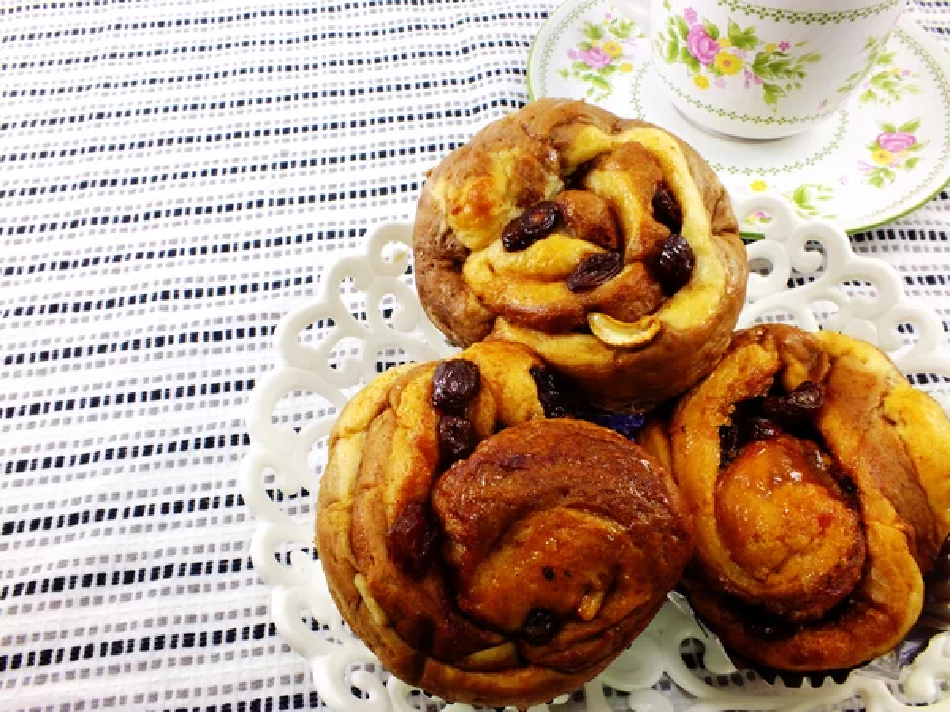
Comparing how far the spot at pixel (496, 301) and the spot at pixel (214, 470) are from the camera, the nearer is the spot at pixel (496, 301).
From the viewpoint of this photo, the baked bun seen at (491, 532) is 24.9 cm away.
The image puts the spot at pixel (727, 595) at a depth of 27.1 cm.
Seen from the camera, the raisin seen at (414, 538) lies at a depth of 24.9 cm.
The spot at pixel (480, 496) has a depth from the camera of 24.9 cm.
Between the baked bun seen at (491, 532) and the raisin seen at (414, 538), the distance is 1.7 cm.
